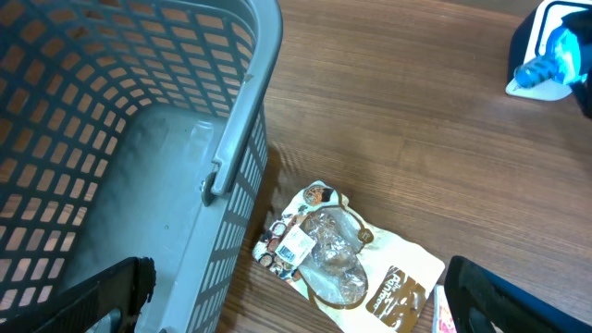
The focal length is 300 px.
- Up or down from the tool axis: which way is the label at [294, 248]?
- Move the gripper down.
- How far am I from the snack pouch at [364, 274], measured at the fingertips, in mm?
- Looks like 338 millimeters.
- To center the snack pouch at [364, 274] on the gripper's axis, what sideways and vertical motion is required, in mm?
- It's 92 millimeters right and 233 millimeters down.
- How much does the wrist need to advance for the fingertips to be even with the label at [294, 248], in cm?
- Estimated 25.5 centimeters.
